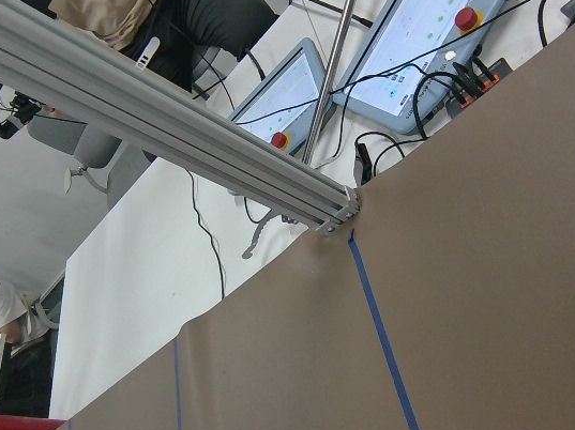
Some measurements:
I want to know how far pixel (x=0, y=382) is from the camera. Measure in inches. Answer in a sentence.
The range from the camera to pixel (x=0, y=382) is 75.4 inches.

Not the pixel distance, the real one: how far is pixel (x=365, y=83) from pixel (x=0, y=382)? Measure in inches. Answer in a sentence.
Pixel (x=0, y=382) lies at a distance from pixel (x=365, y=83) of about 73.5 inches.

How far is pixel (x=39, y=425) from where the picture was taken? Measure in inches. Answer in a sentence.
In camera coordinates, pixel (x=39, y=425) has a depth of 47.2 inches.

